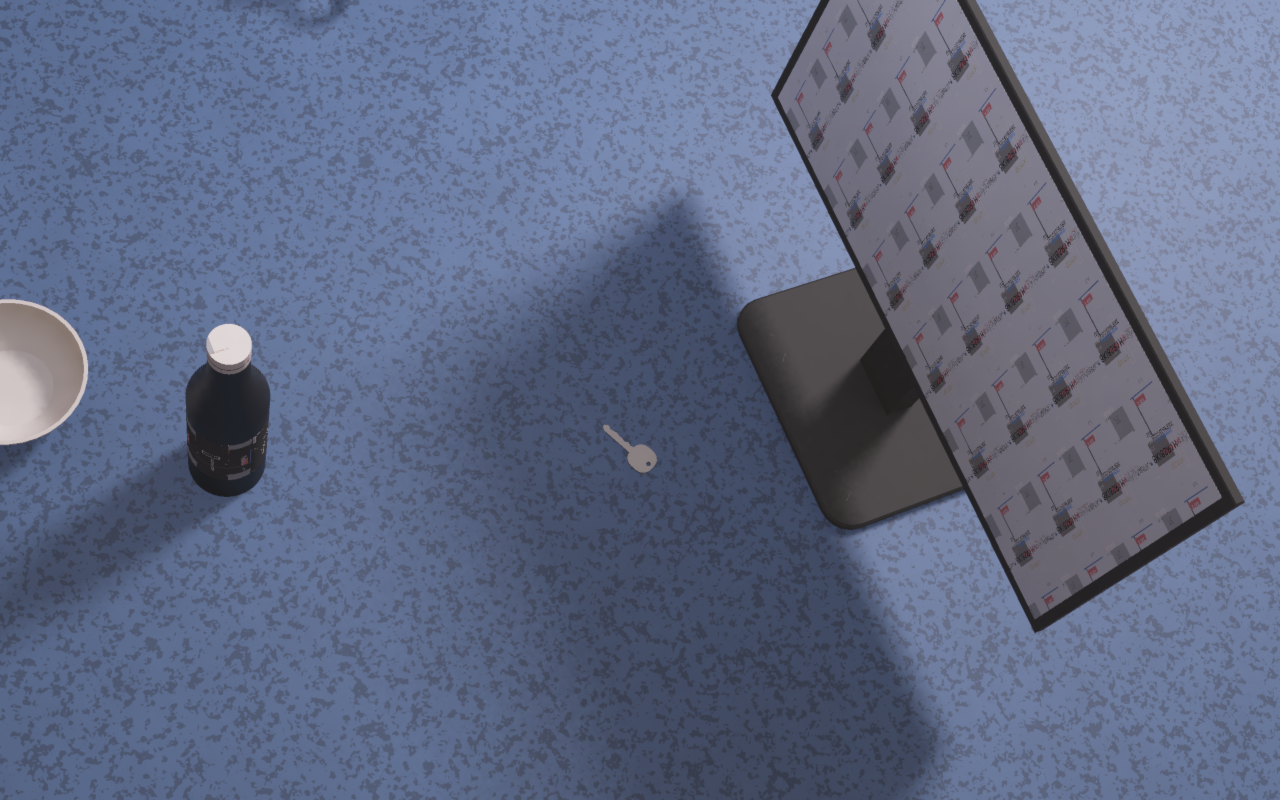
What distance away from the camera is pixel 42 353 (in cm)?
143.9

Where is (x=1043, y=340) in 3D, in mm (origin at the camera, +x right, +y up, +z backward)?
(286, 42, -1295)

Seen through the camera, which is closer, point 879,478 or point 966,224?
point 966,224

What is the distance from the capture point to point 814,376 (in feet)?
5.16

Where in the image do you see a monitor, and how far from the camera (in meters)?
(971, 317), 1.376 meters

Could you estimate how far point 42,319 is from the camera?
1427mm

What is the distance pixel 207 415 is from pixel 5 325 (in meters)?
0.24

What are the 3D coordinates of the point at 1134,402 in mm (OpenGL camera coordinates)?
(329, -2, -1216)

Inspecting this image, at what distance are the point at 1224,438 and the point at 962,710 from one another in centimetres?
37.5

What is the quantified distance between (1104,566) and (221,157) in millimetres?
794

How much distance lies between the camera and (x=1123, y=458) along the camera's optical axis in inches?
49.13

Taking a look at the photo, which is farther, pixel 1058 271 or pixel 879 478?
pixel 879 478

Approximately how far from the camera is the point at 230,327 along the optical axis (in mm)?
1241

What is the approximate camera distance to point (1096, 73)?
5.824 feet

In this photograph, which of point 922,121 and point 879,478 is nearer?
point 922,121

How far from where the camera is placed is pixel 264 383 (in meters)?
1.32

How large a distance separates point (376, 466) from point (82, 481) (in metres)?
0.23

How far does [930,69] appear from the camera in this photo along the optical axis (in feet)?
4.34
